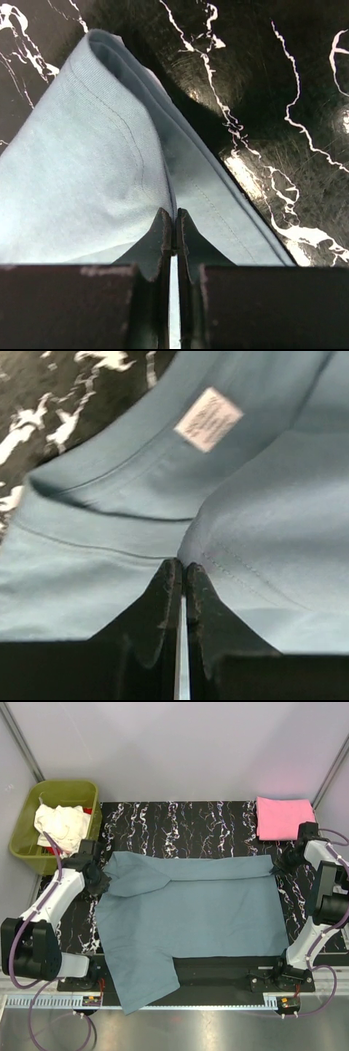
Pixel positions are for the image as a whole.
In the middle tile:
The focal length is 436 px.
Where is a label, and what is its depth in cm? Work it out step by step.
Position in the image: (209, 419)
Edges: (189, 442), (227, 399)
Apparent size = sqrt((227 - 189)**2 + (442 - 399)**2) = 57 px
True size ~ 2.7 cm
Distance from the camera = focal length * true size / apparent size = 436 * 2.7 / 57 = 20.7 cm
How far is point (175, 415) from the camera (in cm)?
20.5
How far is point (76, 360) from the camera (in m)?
0.188
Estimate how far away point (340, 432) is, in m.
0.216
